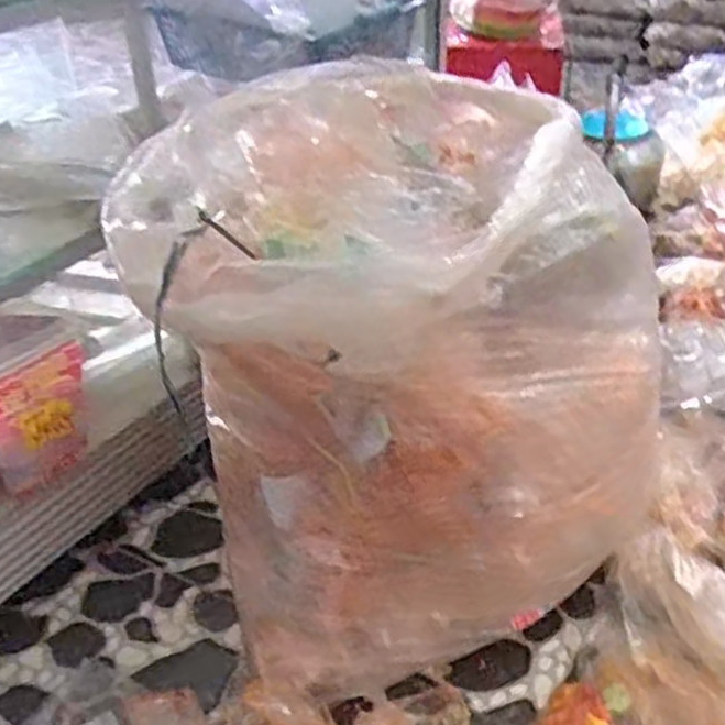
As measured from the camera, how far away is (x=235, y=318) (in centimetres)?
63.1

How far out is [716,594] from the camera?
2.560ft

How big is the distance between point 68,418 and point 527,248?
0.523 meters

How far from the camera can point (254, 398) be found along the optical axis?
2.541 ft

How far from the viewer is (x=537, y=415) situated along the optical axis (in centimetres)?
69.5

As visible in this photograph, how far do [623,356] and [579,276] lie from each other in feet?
0.277

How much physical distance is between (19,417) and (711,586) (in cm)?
69.4

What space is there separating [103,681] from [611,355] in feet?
1.947

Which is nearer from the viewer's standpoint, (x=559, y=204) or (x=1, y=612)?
(x=559, y=204)

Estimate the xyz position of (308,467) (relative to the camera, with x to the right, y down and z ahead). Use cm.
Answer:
(-4.9, 9.6, 79.1)

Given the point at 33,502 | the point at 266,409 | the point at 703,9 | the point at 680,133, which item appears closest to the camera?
the point at 266,409

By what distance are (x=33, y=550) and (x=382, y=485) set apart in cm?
45.1

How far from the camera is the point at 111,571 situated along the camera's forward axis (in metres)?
1.056

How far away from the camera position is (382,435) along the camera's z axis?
0.696m

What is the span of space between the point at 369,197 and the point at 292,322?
0.339 ft

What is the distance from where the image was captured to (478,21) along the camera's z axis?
1492 millimetres

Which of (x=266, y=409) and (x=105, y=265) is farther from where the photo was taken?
(x=105, y=265)

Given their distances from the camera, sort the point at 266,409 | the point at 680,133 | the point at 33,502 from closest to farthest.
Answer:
the point at 266,409 < the point at 33,502 < the point at 680,133

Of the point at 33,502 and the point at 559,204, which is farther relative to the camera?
the point at 33,502

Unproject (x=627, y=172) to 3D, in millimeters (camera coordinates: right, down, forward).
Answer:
(501, -356, 1649)

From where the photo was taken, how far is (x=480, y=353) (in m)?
0.663

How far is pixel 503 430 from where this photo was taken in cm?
69.1

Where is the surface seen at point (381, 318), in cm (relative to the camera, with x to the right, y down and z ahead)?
(1.4, -3.0, 62.3)
